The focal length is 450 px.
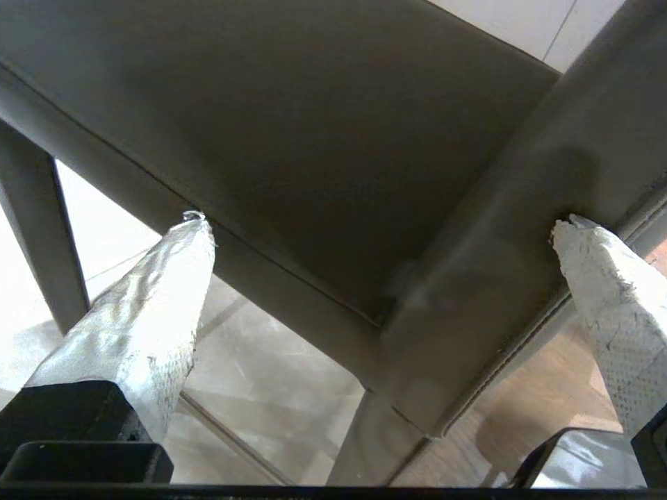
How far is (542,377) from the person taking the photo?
897 mm

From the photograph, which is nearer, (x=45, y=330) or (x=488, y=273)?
(x=488, y=273)

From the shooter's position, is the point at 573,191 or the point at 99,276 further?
the point at 99,276

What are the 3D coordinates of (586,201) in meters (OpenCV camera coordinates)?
(0.082, -0.016, 0.143)

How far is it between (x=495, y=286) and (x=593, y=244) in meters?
0.047

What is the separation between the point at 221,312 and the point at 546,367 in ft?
2.186

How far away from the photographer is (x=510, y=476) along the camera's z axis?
739 millimetres

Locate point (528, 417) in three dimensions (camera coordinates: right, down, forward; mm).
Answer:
(366, 314, 827)

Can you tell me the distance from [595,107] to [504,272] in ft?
0.200

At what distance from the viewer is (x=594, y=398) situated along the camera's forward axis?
0.886m

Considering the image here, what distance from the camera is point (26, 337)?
2.374 ft

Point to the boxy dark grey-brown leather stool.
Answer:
(331, 138)

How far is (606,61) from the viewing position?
0.406 feet

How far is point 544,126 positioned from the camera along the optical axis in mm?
140

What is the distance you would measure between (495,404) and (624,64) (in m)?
0.817

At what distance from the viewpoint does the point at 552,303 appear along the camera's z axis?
0.160 m

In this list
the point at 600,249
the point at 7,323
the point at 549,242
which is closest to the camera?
the point at 600,249

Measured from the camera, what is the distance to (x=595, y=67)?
0.414 ft
